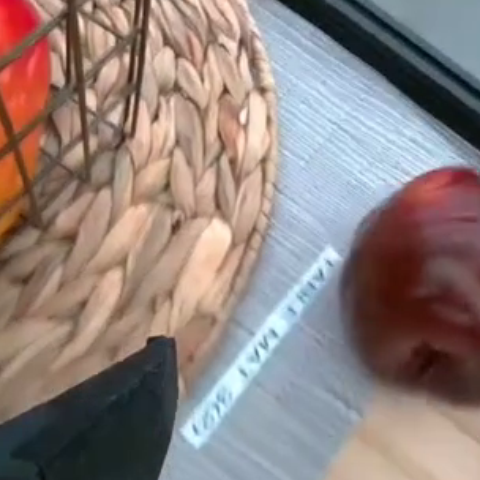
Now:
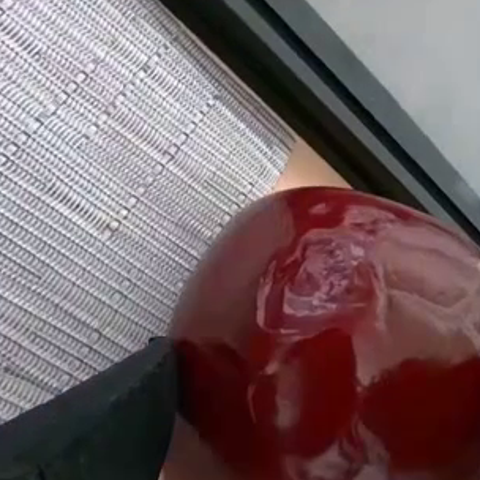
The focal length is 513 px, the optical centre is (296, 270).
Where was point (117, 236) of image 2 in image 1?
hidden
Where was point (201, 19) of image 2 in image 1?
[440, 114]
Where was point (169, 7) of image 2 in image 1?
[422, 110]
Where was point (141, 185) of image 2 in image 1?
hidden
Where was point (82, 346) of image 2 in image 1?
hidden
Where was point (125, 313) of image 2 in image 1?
hidden
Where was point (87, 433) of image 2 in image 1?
on the gripper
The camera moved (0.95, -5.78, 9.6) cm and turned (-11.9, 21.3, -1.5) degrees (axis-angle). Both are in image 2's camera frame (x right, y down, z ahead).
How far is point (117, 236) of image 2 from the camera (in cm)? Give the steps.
Same point in image 1: hidden, so can't triangulate
Estimated depth ~ 13.6 cm
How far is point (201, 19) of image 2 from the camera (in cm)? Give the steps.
Same point in image 1: (440, 114)
Lens distortion: small
With the camera's turn undone = (440, 114) rotated by (11.9, -21.3, 1.5) degrees = (254, -3)
Disparity in x = 254 - 201 = 53 px
Pixels from centre = 254 - 296 = -42 px
Depth = (focal length * move right - pixels from centre * move ahead) / disparity = (513 * 0.95 - (-42) * 9.6) / 53 = (487.35 - (-403.2)) / 53 = 890.55 / 53 = 16.8 cm
